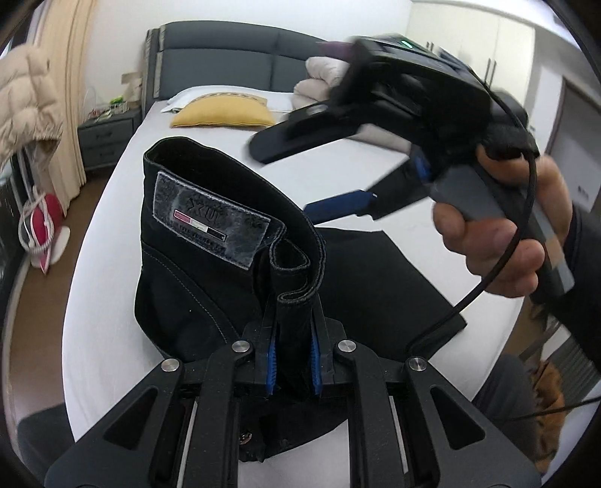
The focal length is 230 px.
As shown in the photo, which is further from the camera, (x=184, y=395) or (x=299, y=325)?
(x=299, y=325)

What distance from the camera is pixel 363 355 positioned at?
73 millimetres

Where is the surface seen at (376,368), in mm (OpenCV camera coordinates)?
(27, 40, 66)

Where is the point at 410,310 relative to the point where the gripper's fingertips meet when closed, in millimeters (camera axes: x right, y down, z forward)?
(160, 52, 152)

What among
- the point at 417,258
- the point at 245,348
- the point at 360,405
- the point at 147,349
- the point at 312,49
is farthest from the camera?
the point at 312,49

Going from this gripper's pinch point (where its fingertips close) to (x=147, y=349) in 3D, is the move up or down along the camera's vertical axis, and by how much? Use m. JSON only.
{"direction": "down", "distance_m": 0.069}

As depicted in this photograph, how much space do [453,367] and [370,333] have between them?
0.133m

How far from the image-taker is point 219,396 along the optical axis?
5.3 centimetres

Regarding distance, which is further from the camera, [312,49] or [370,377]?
[312,49]

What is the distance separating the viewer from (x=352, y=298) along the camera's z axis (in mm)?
279

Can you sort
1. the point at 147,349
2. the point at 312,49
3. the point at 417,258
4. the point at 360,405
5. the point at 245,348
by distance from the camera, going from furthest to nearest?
the point at 312,49, the point at 417,258, the point at 147,349, the point at 245,348, the point at 360,405

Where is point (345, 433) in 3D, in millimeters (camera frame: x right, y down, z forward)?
(47, 171, 159)

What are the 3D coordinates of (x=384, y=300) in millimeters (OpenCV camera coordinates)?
(120, 70, 287)

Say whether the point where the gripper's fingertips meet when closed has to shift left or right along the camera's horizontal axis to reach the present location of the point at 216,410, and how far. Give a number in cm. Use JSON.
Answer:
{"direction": "left", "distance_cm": 2.0}

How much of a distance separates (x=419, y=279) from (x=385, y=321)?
4.56 inches

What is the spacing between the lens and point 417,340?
239 mm

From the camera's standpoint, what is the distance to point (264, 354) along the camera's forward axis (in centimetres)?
7.7

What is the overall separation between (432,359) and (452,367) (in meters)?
0.037

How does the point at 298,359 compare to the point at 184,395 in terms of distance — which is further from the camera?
the point at 298,359

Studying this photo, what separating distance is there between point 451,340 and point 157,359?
365 millimetres

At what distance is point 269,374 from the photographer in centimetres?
6.9

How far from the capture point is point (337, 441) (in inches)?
5.99

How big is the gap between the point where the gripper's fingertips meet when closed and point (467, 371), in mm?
281

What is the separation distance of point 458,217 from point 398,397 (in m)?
0.111

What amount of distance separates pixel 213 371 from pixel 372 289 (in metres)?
0.266

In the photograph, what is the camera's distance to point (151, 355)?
0.182 meters

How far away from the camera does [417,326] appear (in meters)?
0.264
